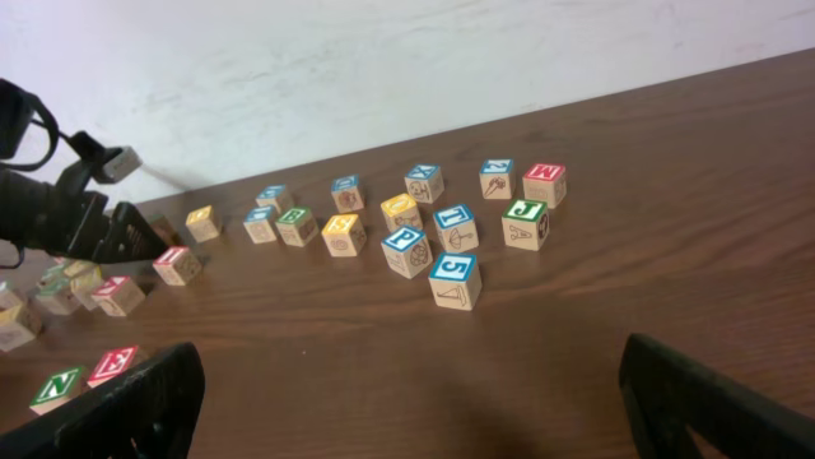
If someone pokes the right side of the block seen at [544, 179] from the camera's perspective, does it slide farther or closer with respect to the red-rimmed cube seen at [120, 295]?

Closer.

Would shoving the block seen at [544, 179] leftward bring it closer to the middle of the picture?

Yes.

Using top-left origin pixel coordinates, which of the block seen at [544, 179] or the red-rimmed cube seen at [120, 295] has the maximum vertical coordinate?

The red-rimmed cube.

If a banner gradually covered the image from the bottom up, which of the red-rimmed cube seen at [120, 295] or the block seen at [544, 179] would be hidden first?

The red-rimmed cube.

